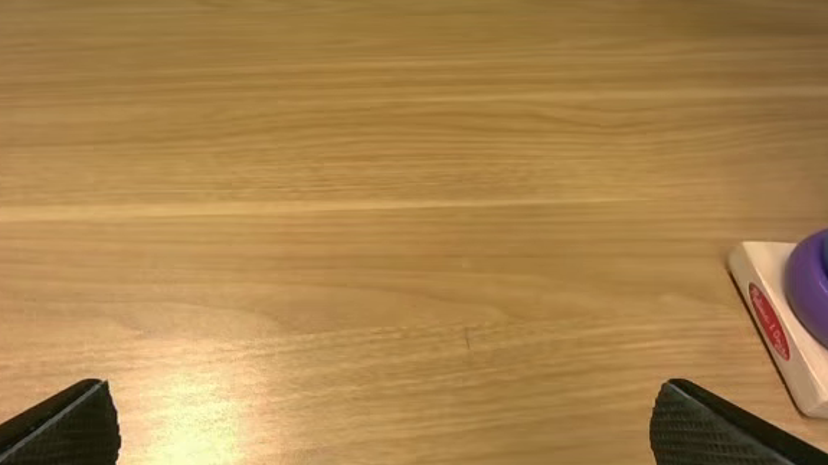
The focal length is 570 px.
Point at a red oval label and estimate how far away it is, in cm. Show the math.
Pixel: (768, 320)
Opposite edges: (750, 283), (788, 359)
Apparent size = √((788 - 750)² + (359 - 283)²) = 85 px
Real size ≈ 3.8 cm
Distance = focal length × real size / apparent size = 570 × 3.8 / 85 = 25.5 cm
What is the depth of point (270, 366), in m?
0.235
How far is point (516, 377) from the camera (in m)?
0.235
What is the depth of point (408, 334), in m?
0.249
